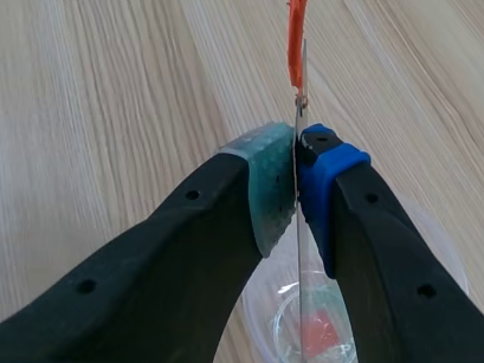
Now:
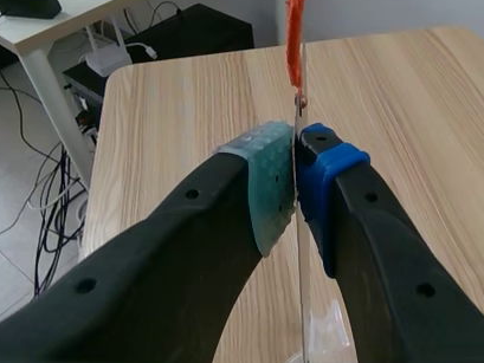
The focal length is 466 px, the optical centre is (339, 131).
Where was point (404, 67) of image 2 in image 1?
out of view
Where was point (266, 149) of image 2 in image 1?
on the gripper
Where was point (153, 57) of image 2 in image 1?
out of view
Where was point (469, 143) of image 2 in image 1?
out of view
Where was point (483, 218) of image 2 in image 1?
[455, 48]
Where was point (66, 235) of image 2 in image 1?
out of view
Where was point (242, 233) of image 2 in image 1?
on the gripper
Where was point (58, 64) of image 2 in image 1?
out of view
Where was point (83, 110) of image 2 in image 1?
out of view
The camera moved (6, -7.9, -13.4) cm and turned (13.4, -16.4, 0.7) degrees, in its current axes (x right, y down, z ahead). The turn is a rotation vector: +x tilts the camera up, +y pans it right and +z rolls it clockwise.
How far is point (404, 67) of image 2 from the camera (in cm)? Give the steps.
Match in image 1: out of view, so can't triangulate
Depth ≈ 72.3 cm
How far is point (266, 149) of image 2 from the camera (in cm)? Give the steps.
Match in image 1: it moves with the camera, so can't triangulate
Depth ≈ 10.9 cm
